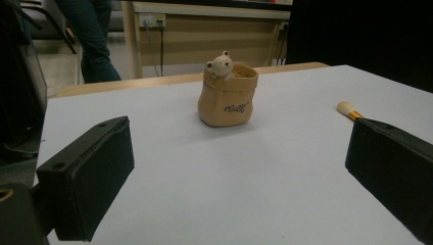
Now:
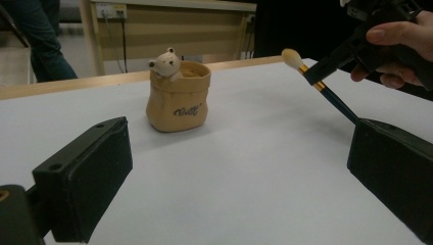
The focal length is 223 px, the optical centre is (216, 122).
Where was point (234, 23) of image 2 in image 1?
[267, 31]
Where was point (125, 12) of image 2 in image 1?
[164, 21]
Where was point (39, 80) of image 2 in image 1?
[86, 82]
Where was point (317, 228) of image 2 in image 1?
[361, 217]
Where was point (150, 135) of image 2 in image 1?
[200, 129]
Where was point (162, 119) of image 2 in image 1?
[213, 115]
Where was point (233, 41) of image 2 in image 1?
[264, 48]
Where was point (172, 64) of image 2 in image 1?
[227, 66]
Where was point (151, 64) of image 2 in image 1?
[209, 65]
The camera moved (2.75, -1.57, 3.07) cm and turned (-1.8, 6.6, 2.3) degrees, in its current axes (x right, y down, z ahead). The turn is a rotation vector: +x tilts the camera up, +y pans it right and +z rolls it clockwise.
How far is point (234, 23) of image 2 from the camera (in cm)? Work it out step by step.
Match in image 1: (267, 31)
Lens distortion: small
Without the rotation = (267, 31) rotated by (1.8, -6.6, -2.3) degrees = (237, 23)
Parallax in x = 237 - 234 = 3 px, too small to triangulate
Estimated depth ≈ 187.6 cm
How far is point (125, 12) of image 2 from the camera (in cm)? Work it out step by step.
Match in image 1: (164, 21)
Lens distortion: small
Without the rotation = (164, 21) rotated by (1.8, -6.6, -2.3) degrees = (131, 11)
Parallax in x = 131 - 125 = 6 px, too small to triangulate
Estimated depth ≈ 138.8 cm
